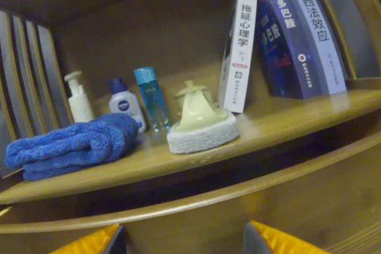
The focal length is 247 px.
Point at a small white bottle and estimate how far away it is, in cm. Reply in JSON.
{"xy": [125, 103], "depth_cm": 49.9}
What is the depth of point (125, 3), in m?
0.525
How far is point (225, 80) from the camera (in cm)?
41.6
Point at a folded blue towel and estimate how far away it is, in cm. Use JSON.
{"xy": [71, 147], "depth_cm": 27.1}
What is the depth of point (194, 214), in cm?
14.2
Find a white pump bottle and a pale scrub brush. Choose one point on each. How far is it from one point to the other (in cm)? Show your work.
White pump bottle: at (79, 97), depth: about 48.7 cm
Pale scrub brush: at (201, 123), depth: about 23.3 cm
Difference across the image: about 25.1 cm
Depth difference = 48.7 - 23.3 = 25.4 cm
Distance = sqrt(difference across the image^2 + depth difference^2) = sqrt(25.1^2 + 25.4^2) = 35.7 cm
